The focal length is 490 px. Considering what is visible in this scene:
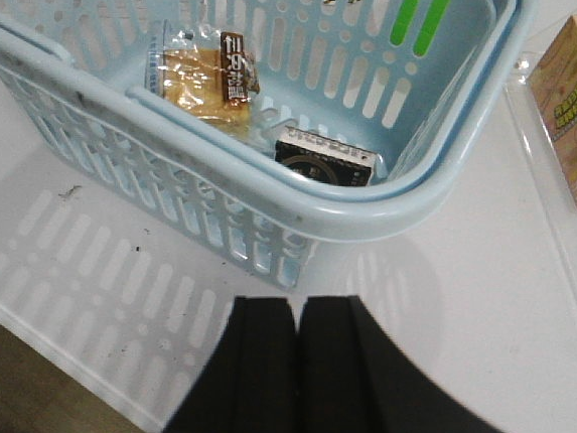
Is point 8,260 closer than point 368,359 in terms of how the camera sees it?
No

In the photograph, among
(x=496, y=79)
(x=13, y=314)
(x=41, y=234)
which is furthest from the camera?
(x=41, y=234)

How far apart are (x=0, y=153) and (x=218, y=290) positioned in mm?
214

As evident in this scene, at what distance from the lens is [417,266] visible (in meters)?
0.395

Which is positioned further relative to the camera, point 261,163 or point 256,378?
point 261,163

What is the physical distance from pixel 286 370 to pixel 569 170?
1.414ft

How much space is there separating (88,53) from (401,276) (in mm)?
307

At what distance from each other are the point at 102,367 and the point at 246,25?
292 mm

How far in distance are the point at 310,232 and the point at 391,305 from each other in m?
0.196

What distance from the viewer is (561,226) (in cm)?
42.6

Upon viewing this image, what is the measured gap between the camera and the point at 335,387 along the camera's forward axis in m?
0.083

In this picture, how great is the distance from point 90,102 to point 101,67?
23.7 cm

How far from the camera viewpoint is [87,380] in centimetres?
33.0

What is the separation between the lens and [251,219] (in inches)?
10.76

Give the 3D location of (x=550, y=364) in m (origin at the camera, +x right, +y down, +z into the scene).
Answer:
(0.190, 0.107, 0.366)

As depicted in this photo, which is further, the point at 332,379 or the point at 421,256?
the point at 421,256

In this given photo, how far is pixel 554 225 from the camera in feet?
1.397

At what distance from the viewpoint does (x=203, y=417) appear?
2.94 inches

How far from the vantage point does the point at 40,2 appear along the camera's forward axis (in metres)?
0.340

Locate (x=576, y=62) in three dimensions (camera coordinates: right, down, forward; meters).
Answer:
(0.247, -0.132, 0.425)

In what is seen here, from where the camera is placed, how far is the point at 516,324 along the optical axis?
1.243ft

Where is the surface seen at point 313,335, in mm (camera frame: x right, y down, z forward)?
(5, 23, 99)

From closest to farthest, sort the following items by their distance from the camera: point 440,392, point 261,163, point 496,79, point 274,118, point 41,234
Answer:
point 440,392
point 261,163
point 496,79
point 41,234
point 274,118
